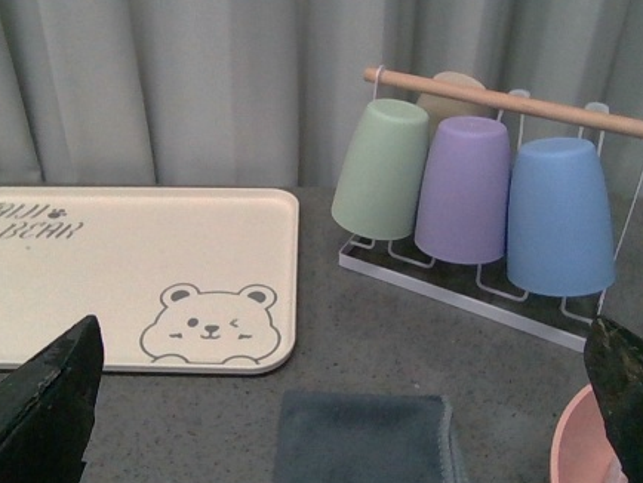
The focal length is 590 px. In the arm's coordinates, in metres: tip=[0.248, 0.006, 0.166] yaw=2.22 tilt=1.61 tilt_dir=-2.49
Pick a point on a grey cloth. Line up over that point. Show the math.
Grey cloth: at (368, 465)
Where the gripper would land: below the image
Gap right in the image ≈ 0.037 m
Gap up in the image ≈ 0.174 m
Image right, in the arm's axes = (cos(yaw), sin(yaw)) = (cos(2.22), sin(2.22)) = (-0.605, 0.797)
Image up, in the arm's axes = (-sin(yaw), cos(yaw)) = (-0.797, -0.605)
Move = gap right × image right + gap up × image up = 0.037 × (-0.605, 0.797) + 0.174 × (-0.797, -0.605) = (-0.161, -0.076) m
Goal = tip + move = (0.248, 0.006) + (-0.161, -0.076) = (0.087, -0.070) m
Distance to move = √((-0.161)² + (-0.076)²) = 0.178 m
Lined up to begin with (within 0.02 m)? 0.178 ≥ 0.02, so no
